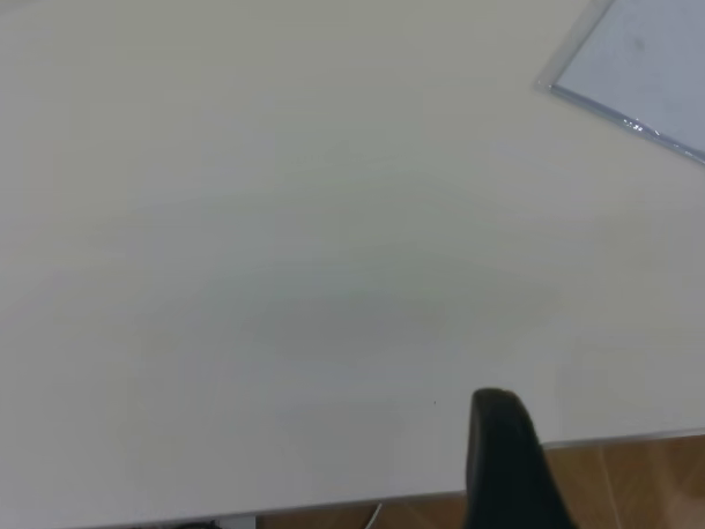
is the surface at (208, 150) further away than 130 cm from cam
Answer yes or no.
No.
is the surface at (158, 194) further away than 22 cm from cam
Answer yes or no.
Yes.
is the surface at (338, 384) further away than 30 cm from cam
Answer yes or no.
Yes.
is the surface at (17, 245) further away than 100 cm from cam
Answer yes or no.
No.
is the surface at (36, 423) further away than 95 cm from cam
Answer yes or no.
No.
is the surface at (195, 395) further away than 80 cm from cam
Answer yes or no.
No.
